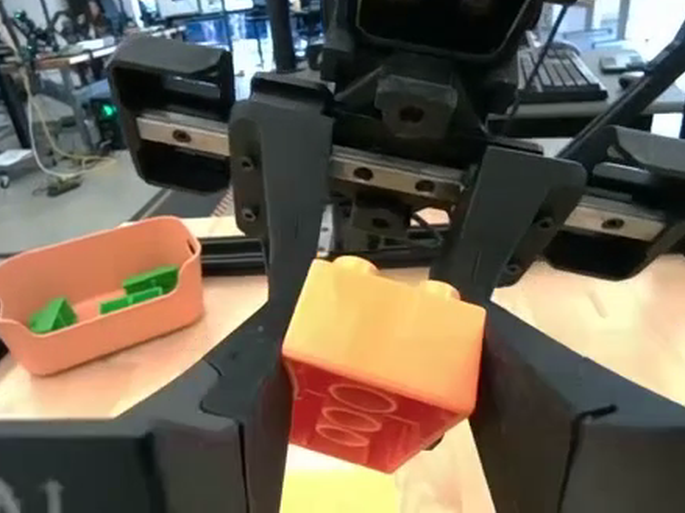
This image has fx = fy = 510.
Prompt: Is the width of the studded orange block at (384, 339) larger than 2 cm?
Response: Yep.

Prompt: From the camera's view, does the green block at (161, 278) sit to the right or to the left of the studded orange block at (384, 339)?
Response: Left.

Prompt: Would you say the green block at (161, 278) is closer to the viewer than the studded orange block at (384, 339), or farther from the viewer?
Response: Farther.

